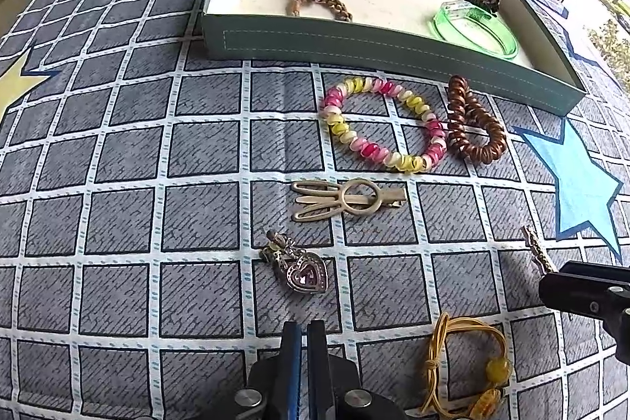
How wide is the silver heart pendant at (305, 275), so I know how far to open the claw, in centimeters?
1.9 cm
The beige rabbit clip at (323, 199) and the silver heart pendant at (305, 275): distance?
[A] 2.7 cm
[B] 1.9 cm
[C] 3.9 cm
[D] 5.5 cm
C
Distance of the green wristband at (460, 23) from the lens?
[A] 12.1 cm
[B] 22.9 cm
B
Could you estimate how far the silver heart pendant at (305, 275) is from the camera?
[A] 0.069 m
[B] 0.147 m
B
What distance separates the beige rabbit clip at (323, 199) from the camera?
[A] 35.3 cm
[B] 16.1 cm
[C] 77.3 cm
B
